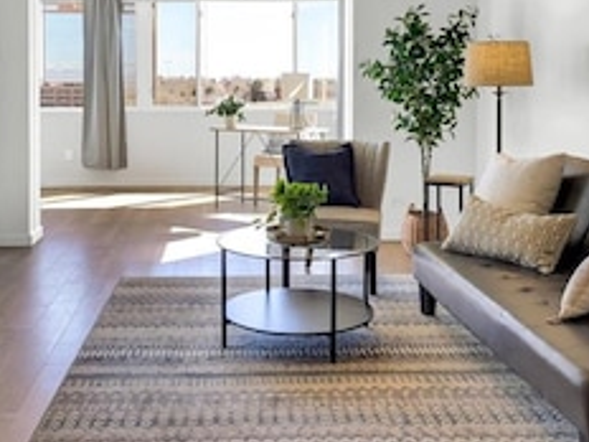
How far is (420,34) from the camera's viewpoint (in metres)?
5.10

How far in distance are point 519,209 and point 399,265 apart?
1.58 metres

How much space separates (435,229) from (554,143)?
0.91m

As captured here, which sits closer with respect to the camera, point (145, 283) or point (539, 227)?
point (539, 227)

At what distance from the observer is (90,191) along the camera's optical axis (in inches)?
341

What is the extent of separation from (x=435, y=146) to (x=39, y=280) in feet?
9.26

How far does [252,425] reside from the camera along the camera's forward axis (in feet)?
9.55

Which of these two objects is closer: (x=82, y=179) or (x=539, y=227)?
(x=539, y=227)

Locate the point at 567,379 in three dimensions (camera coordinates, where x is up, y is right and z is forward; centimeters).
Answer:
(-47, 82, 247)

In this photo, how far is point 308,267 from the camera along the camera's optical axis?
16.0 ft

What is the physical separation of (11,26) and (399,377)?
4.05 metres

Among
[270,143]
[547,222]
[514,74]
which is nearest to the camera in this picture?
[547,222]

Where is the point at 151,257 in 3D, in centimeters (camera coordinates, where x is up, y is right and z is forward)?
(-24, -101, 551)

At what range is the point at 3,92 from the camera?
5.75m

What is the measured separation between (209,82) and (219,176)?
3.59ft

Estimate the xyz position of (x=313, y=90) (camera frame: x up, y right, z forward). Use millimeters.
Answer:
(1554, 221, 9020)

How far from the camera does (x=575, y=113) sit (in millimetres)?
4470

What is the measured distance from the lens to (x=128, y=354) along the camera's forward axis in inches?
142

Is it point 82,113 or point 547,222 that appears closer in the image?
point 547,222

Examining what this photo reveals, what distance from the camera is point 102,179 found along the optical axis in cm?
883

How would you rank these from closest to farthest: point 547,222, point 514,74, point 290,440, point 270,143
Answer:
point 290,440 < point 547,222 < point 514,74 < point 270,143

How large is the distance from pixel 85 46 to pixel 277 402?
639 centimetres

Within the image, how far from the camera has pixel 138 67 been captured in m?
8.76
